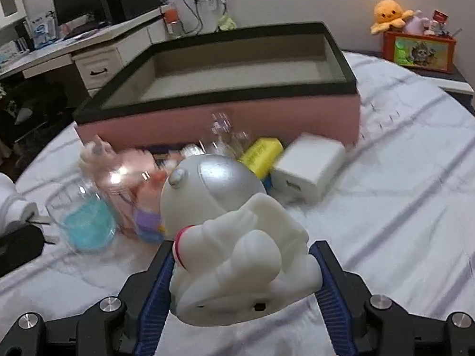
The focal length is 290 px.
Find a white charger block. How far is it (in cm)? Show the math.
Position in the image: (305, 169)
Edges: (284, 151), (331, 180)
Span in pixels = sqrt((331 - 284)**2 + (180 - 151)**2) = 55 px
Physical span ~ 4.2 cm
Depth = focal length * physical span / span in pixels = 290 * 4.2 / 55 = 22.1 cm
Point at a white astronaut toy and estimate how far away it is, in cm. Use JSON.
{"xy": [244, 263], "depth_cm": 7.7}
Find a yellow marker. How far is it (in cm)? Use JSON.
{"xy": [260, 156], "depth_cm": 21.1}
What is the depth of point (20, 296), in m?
0.17
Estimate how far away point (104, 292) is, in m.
0.17
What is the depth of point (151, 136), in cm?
27.3
